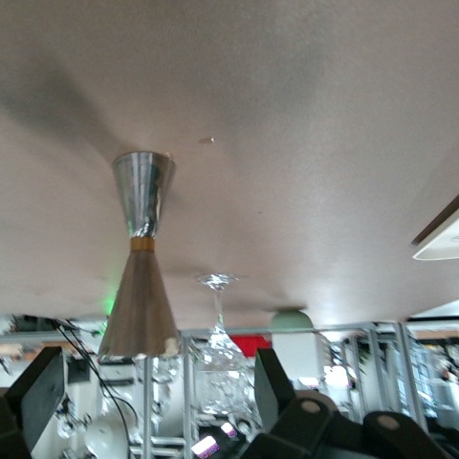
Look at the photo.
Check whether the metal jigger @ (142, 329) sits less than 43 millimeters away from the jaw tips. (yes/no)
Yes.
